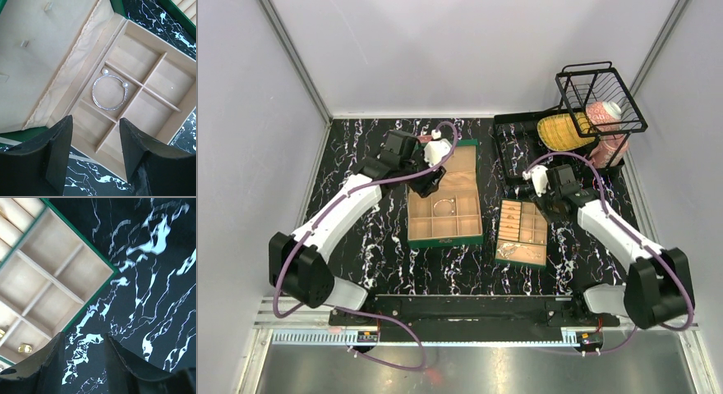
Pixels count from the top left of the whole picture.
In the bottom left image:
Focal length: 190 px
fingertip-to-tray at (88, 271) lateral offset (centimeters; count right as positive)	+0.5
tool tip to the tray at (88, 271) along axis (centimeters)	8.2
